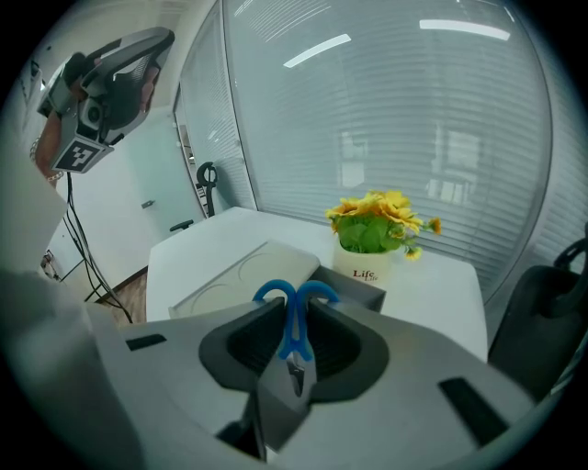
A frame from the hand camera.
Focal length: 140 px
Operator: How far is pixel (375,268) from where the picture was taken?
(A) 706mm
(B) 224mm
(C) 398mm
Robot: B
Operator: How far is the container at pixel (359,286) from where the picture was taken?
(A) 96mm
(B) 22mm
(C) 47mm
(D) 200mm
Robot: D
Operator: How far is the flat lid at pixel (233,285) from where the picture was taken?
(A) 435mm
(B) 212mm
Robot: B
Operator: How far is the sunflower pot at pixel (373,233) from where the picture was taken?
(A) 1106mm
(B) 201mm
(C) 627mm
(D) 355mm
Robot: B
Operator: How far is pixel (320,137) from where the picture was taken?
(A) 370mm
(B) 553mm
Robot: A
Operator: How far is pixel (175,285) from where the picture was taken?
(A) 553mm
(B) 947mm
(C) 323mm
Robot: C
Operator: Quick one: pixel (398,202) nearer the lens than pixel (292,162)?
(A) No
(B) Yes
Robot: B
